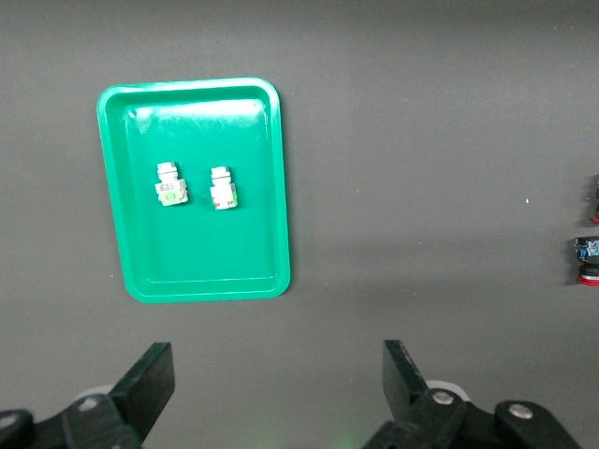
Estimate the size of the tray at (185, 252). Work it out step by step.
True span: about 33.1 cm
Opposite edges: (187, 82), (200, 300)
Apparent span = sqrt((200 - 187)^2 + (300 - 82)^2) = 218 px
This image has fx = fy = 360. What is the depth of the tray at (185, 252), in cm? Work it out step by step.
Depth = focal length * true span / apparent span = 360 * 33.1 / 218 = 54.7 cm
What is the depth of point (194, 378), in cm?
64.0
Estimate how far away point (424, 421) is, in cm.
9.4
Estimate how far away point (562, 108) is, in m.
0.537
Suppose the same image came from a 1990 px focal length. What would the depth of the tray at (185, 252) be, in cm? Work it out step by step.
Depth = focal length * true span / apparent span = 1990 * 33.1 / 218 = 302.2 cm
